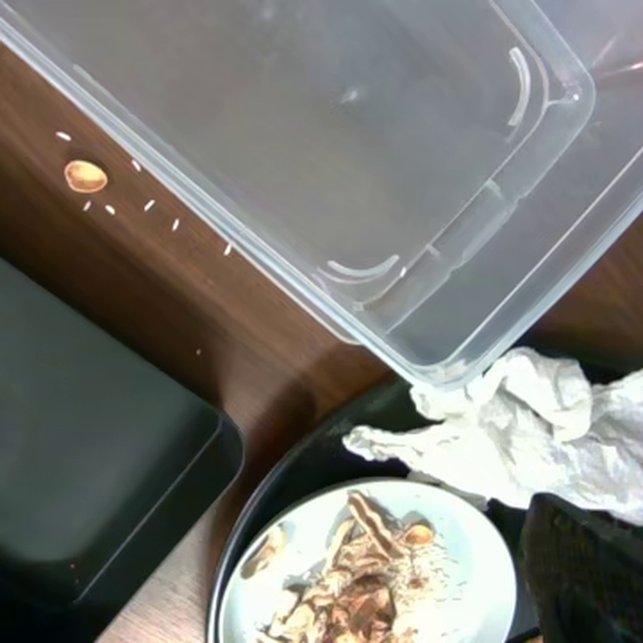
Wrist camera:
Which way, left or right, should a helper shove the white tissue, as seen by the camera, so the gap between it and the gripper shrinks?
left
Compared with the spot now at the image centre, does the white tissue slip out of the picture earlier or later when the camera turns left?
earlier
